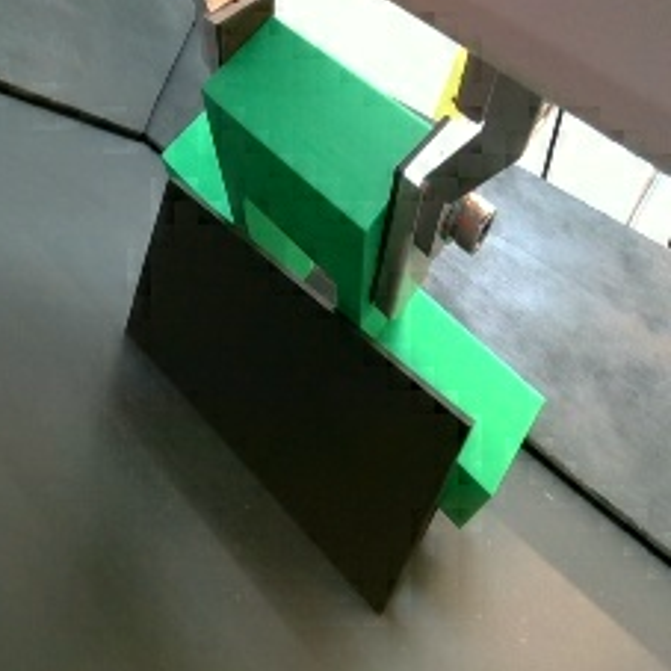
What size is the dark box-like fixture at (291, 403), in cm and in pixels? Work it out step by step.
Real size ≈ 11.7 cm
Opposite edges: (143, 273), (427, 523)
Size in pixels = √((427 − 143)² + (523 − 273)²) = 378 px
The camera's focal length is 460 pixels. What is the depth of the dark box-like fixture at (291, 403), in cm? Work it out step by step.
Depth = focal length × real size ÷ size in pixels = 460 × 11.7 ÷ 378 = 14.2 cm
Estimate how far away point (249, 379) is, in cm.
15.3
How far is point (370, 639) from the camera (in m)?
0.121
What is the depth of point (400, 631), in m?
0.128
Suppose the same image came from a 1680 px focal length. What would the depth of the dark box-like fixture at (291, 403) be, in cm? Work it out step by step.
Depth = focal length × real size ÷ size in pixels = 1680 × 11.7 ÷ 378 = 52.0 cm
